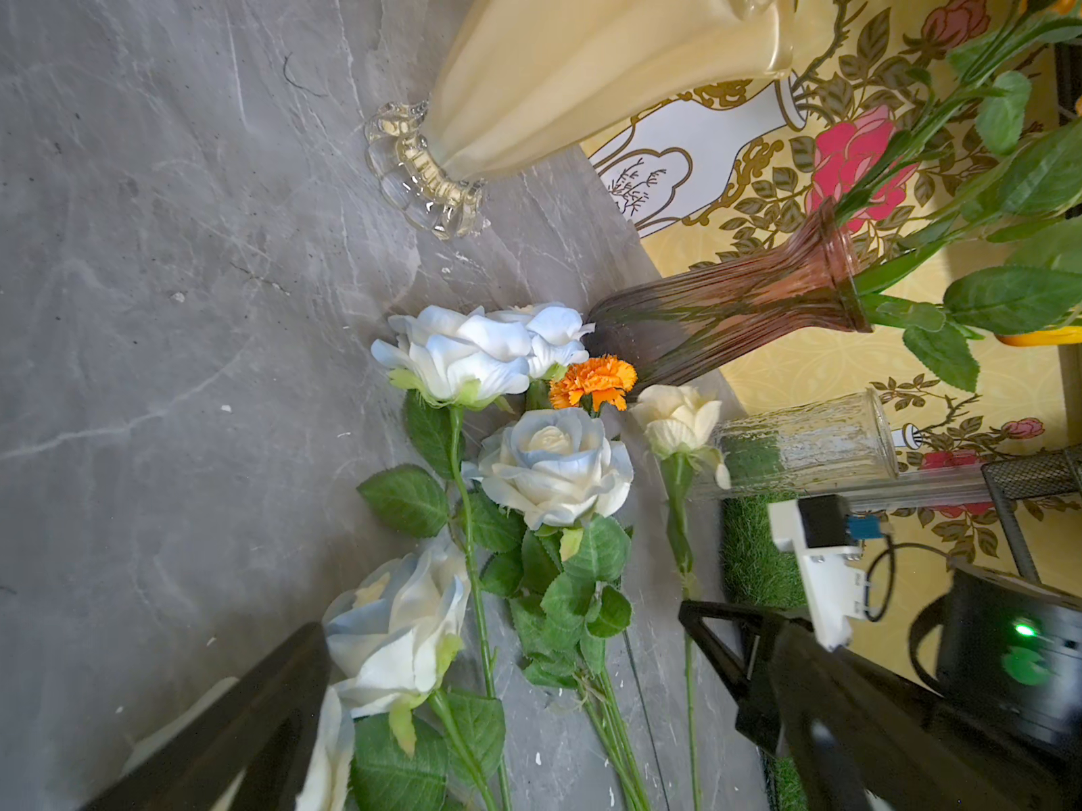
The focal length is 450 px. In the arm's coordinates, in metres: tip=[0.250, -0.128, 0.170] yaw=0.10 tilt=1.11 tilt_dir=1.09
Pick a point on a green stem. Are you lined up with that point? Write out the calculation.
Green stem: at (456, 409)
Spot straight below the gripper: (267, 617)
Error right in the image ≈ 0.074 m
Error up in the image ≈ 0.104 m
Image right, in the arm's axes = (cos(yaw), sin(yaw)) = (cos(0.10), sin(0.10)) = (0.995, 0.100)
Image up, in the arm's axes = (-sin(yaw), cos(yaw)) = (-0.100, 0.995)
Move = error right × image right + error up × image up = 0.074 × (0.995, 0.100) + 0.104 × (-0.100, 0.995) = (0.063, 0.111) m
New position = tip + move = (0.250, -0.128) + (0.063, 0.111) = (0.313, -0.017) m
Distance to move = √(0.063² + 0.111²) = 0.128 m
Lined up (within 0.02 m)? 0.128 ≥ 0.02, so no
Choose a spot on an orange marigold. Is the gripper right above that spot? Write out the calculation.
Orange marigold: at (601, 378)
Spot straight below the gripper: (267, 617)
Error right in the image ≈ 0.182 m
Error up in the image ≈ 0.149 m
Image right, in the arm's axes = (cos(yaw), sin(yaw)) = (cos(0.10), sin(0.10)) = (0.995, 0.100)
Image up, in the arm's axes = (-sin(yaw), cos(yaw)) = (-0.100, 0.995)
Move = error right × image right + error up × image up = 0.182 × (0.995, 0.100) + 0.149 × (-0.100, 0.995) = (0.166, 0.166) m
New position = tip + move = (0.250, -0.128) + (0.166, 0.166) = (0.416, 0.038) m
Distance to move = √(0.166² + 0.166²) = 0.235 m
Lined up (within 0.02 m)? 0.235 ≥ 0.02, so no
